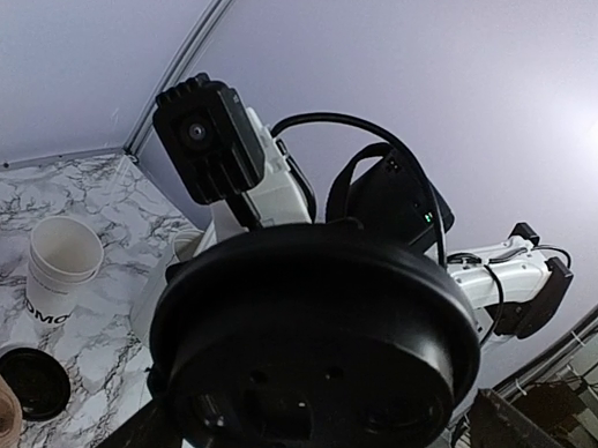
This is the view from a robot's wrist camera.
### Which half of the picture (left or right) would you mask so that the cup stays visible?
right

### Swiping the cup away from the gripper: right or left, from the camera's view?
left

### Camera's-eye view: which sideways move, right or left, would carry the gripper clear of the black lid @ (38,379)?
right

